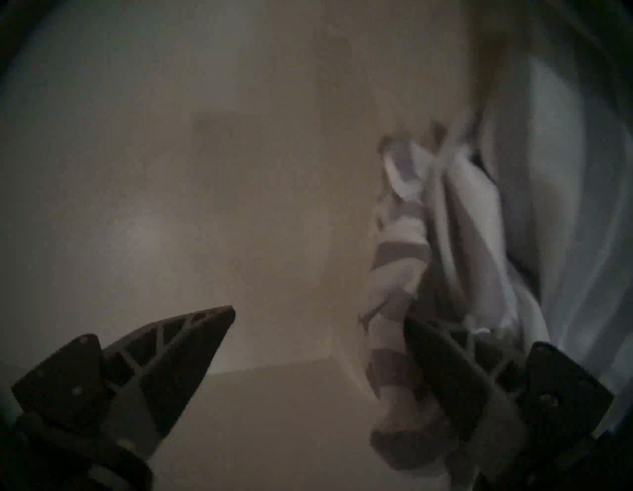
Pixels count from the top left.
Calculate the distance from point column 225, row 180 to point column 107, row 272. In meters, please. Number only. 0.257
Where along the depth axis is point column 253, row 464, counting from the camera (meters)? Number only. 0.247
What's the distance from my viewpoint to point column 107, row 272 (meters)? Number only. 0.356
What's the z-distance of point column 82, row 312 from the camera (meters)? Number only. 0.337
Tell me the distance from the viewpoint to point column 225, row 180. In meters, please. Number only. 0.426
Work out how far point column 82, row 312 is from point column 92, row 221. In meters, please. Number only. 0.157
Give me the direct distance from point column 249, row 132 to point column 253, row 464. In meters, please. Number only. 0.519
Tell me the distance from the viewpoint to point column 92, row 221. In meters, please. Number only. 0.350
